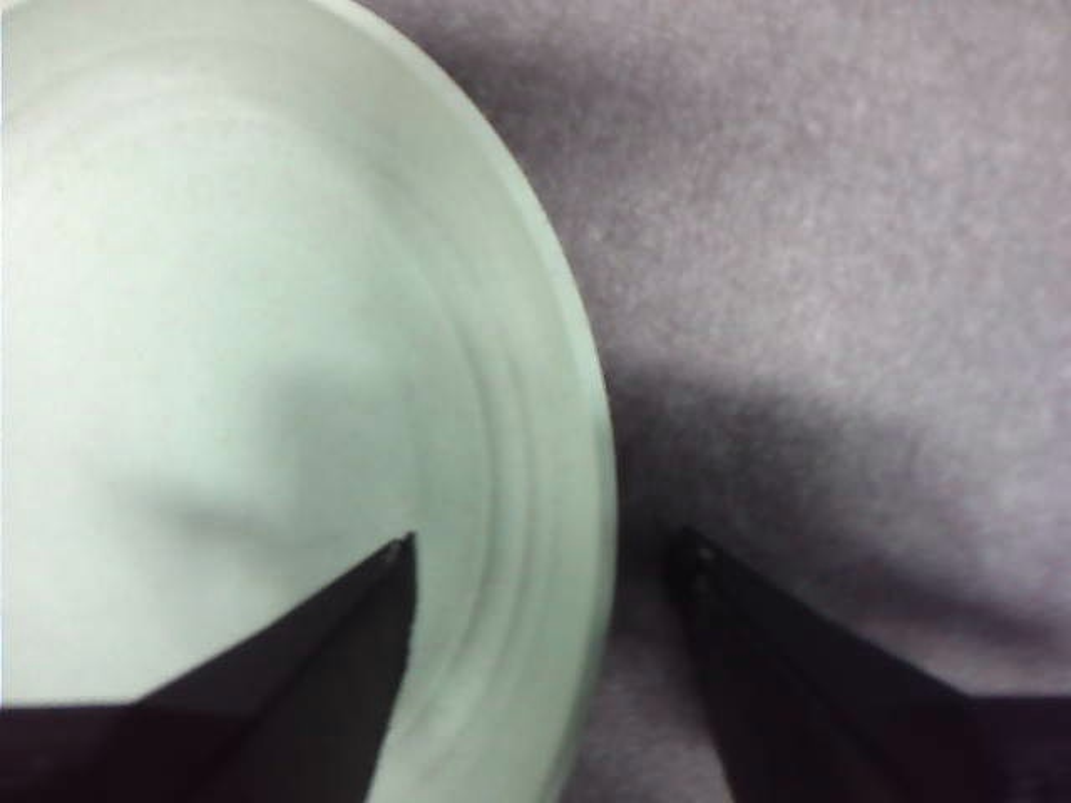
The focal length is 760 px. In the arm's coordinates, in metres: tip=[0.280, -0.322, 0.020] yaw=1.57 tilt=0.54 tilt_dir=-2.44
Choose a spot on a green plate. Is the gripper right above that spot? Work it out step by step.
Green plate: pixel (298, 338)
Spot straight below the gripper: (547, 555)
Offset right in the picture ≈ -0.051 m
Offset up in the picture ≈ 0.040 m
Picture right, in the arm's axes = (cos(yaw), sin(yaw)) = (cos(1.57), sin(1.57)) = (0.001, 1.000)
Picture up, in the arm's axes = (-sin(yaw), cos(yaw)) = (-1.000, 0.001)
Move = offset right × picture right + offset up × picture up = -0.051 × (0.001, 1.000) + 0.040 × (-1.000, 0.001) = (-0.040, -0.051) m
Target = tip + move = (0.280, -0.322) + (-0.040, -0.051) = (0.240, -0.373) m
Distance to move = √((-0.040)² + (-0.051)²) = 0.065 m
Lined up (within 0.02 m)? 0.065 ≥ 0.02, so no
